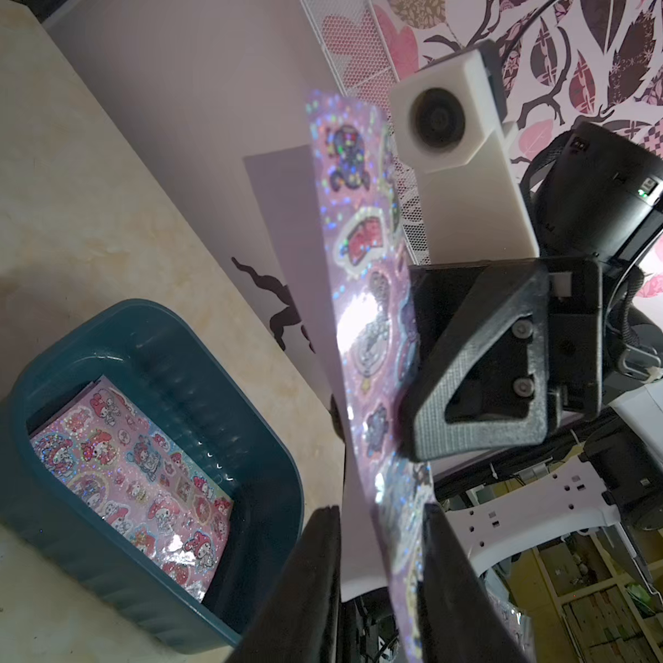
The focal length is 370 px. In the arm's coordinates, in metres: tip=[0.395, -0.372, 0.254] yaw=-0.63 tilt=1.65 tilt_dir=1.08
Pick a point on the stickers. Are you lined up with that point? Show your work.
Stickers: pixel (366, 321)
Going straight down, the gripper lands at: (373, 527)
Error right in the image ≈ -0.043 m
Error up in the image ≈ 0.008 m
Image right, in the arm's axes = (cos(yaw), sin(yaw)) = (cos(-0.63), sin(-0.63)) = (0.808, -0.589)
Image up, in the arm's axes = (-sin(yaw), cos(yaw)) = (0.589, 0.808)
Move = error right · image right + error up · image up = -0.043 · (0.808, -0.589) + 0.008 · (0.589, 0.808) = (-0.030, 0.032) m
Goal = tip + move = (0.395, -0.372) + (-0.030, 0.032) = (0.365, -0.340) m
Length of the move = √((-0.030)² + 0.032²) = 0.044 m
Lined up (within 0.02 m)? 0.044 ≥ 0.02, so no
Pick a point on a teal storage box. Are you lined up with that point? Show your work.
Teal storage box: pixel (10, 401)
Going straight down, the gripper lands at: (373, 527)
Error right in the image ≈ -0.082 m
Error up in the image ≈ 0.090 m
Image right, in the arm's axes = (cos(yaw), sin(yaw)) = (cos(-0.63), sin(-0.63)) = (0.808, -0.589)
Image up, in the arm's axes = (-sin(yaw), cos(yaw)) = (0.589, 0.808)
Move = error right · image right + error up · image up = -0.082 · (0.808, -0.589) + 0.090 · (0.589, 0.808) = (-0.013, 0.121) m
Goal = tip + move = (0.395, -0.372) + (-0.013, 0.121) = (0.382, -0.251) m
Length of the move = √((-0.013)² + 0.121²) = 0.122 m
Lined up (within 0.02 m)? 0.122 ≥ 0.02, so no
